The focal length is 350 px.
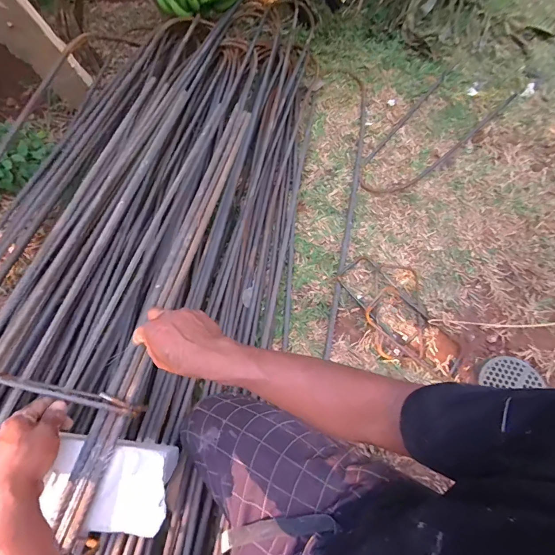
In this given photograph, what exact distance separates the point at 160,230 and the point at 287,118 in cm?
68.8

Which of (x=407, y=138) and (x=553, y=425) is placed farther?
(x=407, y=138)

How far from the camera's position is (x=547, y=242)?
111.1cm

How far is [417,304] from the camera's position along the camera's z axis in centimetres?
94.8

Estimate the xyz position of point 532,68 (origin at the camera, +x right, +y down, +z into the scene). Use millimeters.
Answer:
(1238, -1014, 1710)

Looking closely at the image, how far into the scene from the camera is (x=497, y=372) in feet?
2.837

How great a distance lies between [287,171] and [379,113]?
0.534 m

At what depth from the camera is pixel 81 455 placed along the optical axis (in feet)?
1.519

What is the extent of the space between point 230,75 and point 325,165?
500mm

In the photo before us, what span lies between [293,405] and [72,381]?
1.769 ft

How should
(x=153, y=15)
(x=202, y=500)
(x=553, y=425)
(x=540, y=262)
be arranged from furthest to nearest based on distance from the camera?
(x=153, y=15) > (x=540, y=262) > (x=202, y=500) > (x=553, y=425)

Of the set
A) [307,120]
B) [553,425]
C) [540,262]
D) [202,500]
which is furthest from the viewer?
[307,120]

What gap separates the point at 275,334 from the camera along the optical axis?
0.867 m

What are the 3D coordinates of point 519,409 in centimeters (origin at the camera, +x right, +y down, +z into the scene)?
(18.7, 10.2, 27.2)

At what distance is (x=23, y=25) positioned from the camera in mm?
942

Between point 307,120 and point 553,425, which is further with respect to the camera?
point 307,120

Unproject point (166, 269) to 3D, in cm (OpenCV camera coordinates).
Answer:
(-19.4, -1.4, 61.4)

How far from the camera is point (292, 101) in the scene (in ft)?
4.368

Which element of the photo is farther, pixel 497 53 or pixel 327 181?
pixel 497 53

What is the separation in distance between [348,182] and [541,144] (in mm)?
800

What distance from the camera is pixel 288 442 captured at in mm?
543

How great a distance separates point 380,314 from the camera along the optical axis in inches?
36.96

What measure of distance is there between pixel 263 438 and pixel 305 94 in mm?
1313
